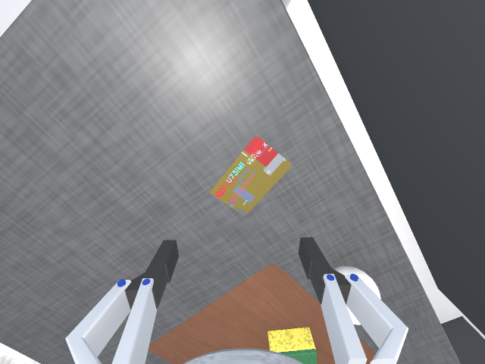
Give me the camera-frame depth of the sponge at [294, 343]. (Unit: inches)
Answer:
Approximately 13.1 inches.
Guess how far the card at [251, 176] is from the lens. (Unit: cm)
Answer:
It's about 24.5 centimetres away.
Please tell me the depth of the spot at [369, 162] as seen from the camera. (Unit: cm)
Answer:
95.5 centimetres.
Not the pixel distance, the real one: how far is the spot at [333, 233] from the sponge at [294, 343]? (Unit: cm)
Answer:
I get 19.5 centimetres.
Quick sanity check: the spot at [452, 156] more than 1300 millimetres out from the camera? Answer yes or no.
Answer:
No.
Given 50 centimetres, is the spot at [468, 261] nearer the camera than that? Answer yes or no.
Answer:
No.
